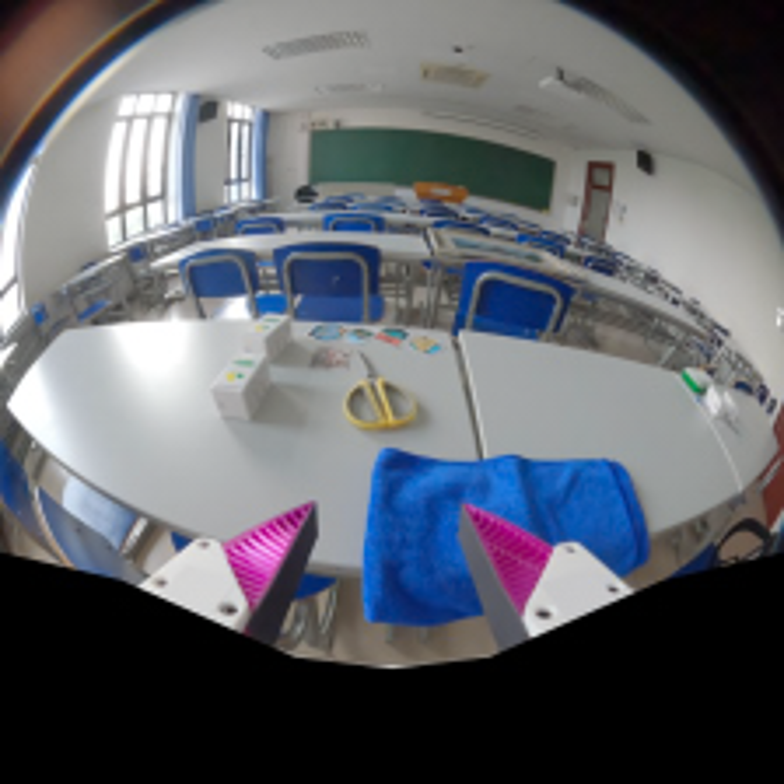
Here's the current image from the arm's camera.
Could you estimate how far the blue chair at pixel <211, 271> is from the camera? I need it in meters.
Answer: 0.961 metres.
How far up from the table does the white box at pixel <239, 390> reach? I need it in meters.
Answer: 0.044 metres.
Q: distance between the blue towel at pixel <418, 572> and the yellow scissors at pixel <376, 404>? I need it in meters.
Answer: 0.197 metres.
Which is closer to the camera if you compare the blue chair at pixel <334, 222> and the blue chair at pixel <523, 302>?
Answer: The blue chair at pixel <523, 302>.
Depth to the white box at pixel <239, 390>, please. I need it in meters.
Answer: 0.296 metres.
